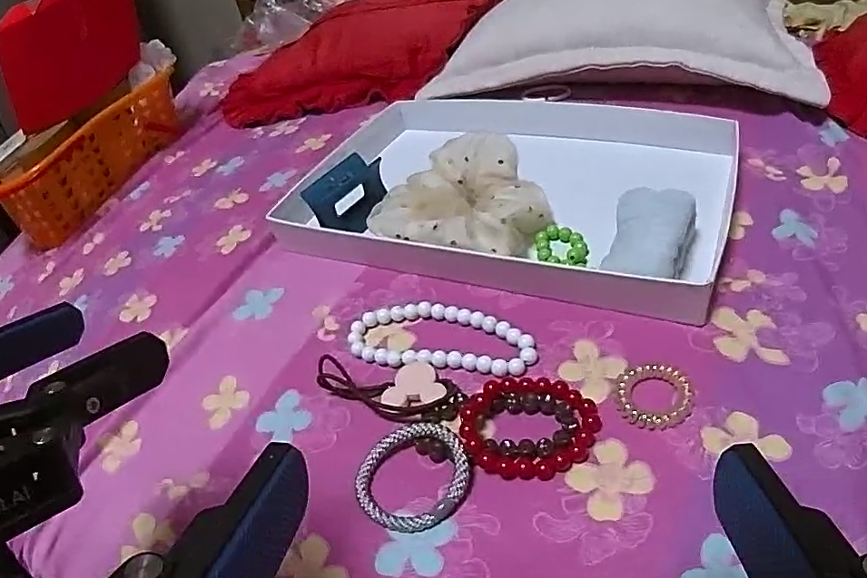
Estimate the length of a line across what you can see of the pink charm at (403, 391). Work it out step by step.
Actual size ≈ 3.4 cm
Edges: (383, 403), (435, 374)
Size in the image = √((435 - 383)² + (403 - 374)²) = 60 px
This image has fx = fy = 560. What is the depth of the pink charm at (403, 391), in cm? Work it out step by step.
Depth = focal length × actual size / size in the image = 560 × 3.4 / 60 = 31.7 cm
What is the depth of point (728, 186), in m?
0.405
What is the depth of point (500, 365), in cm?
30.8
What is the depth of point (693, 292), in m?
0.296
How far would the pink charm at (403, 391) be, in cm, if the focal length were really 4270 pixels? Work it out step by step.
Depth = focal length × actual size / size in the image = 4270 × 3.4 / 60 = 242.0 cm
